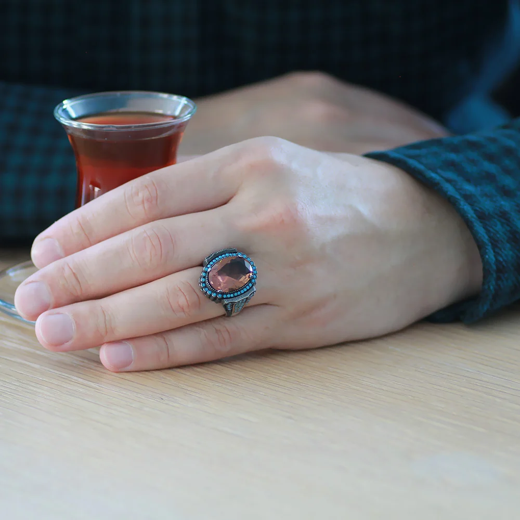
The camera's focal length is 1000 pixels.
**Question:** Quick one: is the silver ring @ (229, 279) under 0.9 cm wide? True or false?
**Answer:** false

